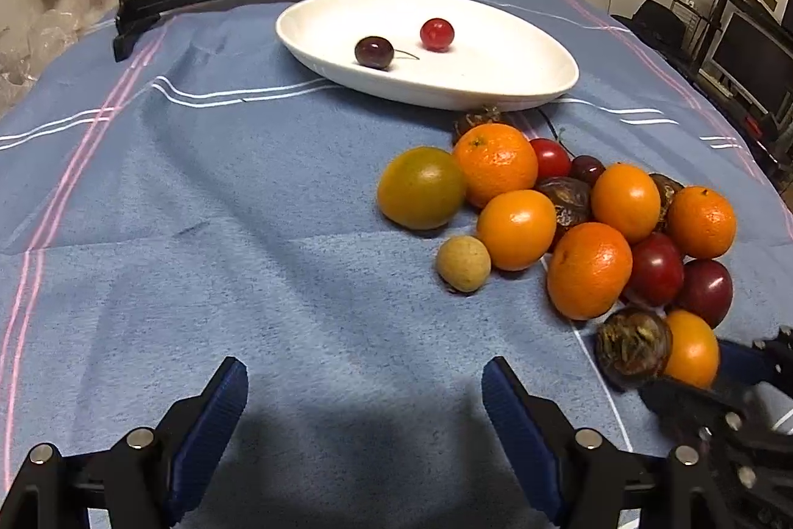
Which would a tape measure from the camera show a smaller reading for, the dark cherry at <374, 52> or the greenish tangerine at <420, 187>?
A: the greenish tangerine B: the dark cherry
A
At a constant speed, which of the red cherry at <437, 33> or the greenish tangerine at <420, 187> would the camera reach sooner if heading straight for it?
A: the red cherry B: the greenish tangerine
B
